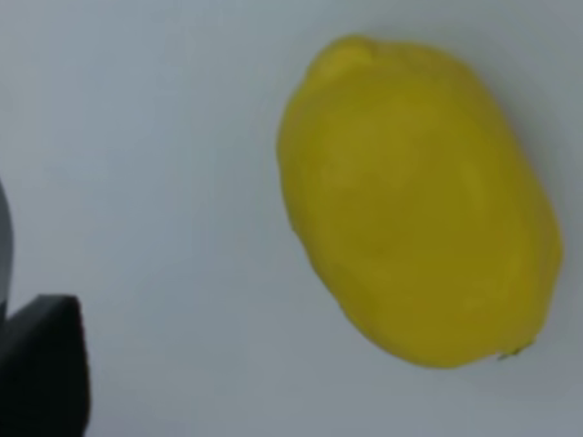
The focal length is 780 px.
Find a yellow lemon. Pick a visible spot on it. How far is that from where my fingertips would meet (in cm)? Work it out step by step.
Where the fingertips would meet: pixel (349, 324), depth ~ 12.0 cm
Yellow lemon: pixel (421, 205), depth ~ 18.1 cm
Forward = object depth - fingertip depth = 18.1 - 12.0 = 6.1 cm
Right of the fingertips ~ 1.8 cm
Down from the fingertips ~ -1.2 cm
Distance = sqrt(forward**2 + right**2 + down**2) = sqrt(6.1**2 + 1.8**2 + (-1.2)**2) = 6.5 cm
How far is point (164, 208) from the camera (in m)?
0.24
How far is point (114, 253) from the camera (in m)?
0.25
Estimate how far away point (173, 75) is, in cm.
22.9
